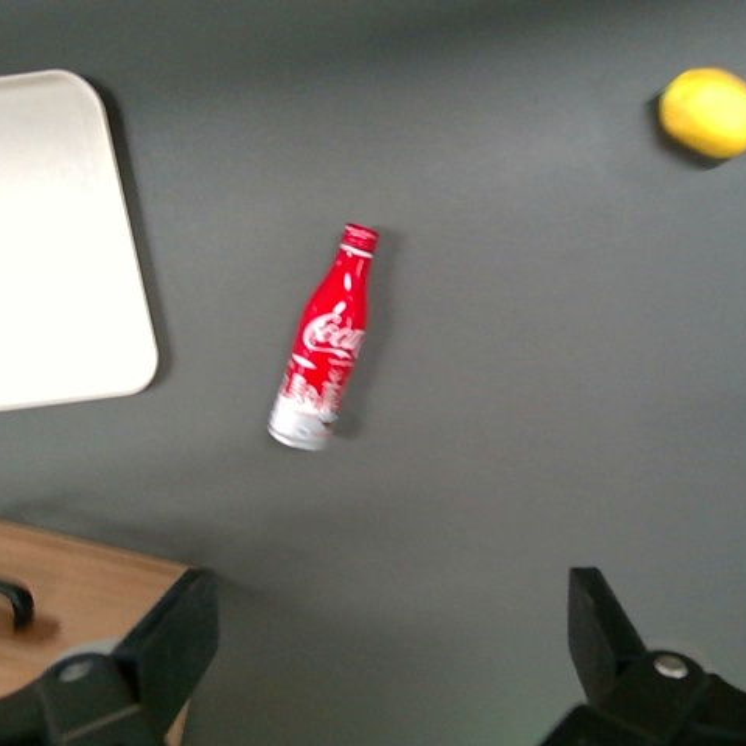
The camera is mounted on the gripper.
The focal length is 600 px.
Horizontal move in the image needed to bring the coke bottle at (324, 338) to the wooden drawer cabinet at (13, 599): left.
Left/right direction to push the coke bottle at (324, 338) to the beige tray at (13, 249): left.
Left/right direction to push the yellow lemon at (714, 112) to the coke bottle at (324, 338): left.
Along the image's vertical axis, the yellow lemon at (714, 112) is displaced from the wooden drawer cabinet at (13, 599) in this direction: up.
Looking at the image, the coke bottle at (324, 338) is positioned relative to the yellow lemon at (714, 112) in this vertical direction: down.
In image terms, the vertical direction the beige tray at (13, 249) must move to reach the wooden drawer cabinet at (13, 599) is down.
